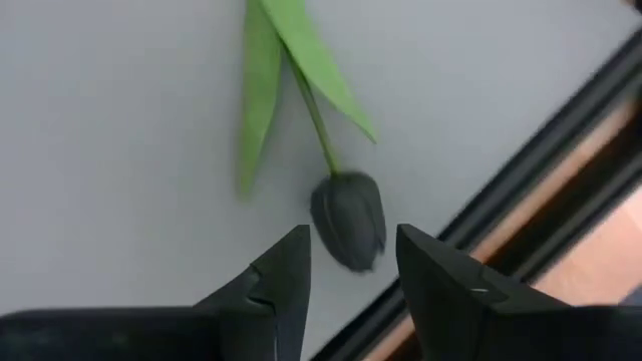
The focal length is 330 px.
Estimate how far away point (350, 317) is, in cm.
18.0
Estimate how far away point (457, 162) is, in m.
0.162
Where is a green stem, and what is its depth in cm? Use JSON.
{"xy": [302, 81], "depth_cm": 13.9}
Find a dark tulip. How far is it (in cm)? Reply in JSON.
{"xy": [346, 210], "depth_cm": 14.2}
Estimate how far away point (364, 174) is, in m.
0.154
